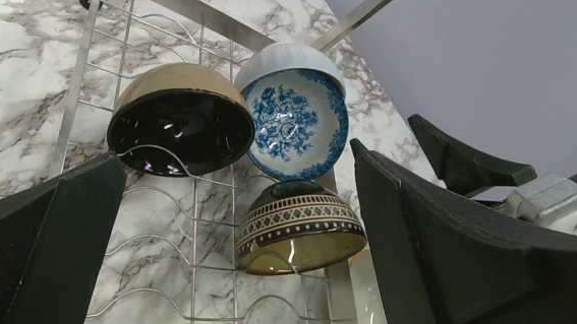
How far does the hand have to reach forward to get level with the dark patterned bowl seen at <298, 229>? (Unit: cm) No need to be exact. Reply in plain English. Depth-wise, along the approach, the dark patterned bowl seen at <298, 229> lies in front of the fingers by 4 centimeters.
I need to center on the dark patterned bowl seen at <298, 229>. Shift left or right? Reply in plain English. Relative to the end effector, the dark patterned bowl seen at <298, 229> falls on the right.
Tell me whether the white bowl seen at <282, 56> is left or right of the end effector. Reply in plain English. Aligning the TCP with the white bowl seen at <282, 56> requires a shift to the right.
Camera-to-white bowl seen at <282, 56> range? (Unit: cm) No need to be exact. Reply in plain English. The depth of the white bowl seen at <282, 56> is 37 centimeters.
